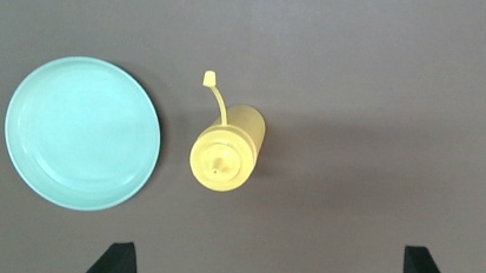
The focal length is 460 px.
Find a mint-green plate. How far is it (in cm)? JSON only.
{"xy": [82, 127], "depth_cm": 59.2}
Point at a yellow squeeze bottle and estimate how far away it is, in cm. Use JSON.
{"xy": [226, 151], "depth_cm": 43.2}
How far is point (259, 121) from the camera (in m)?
0.568
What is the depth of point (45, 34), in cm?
58.7
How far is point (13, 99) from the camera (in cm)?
57.0
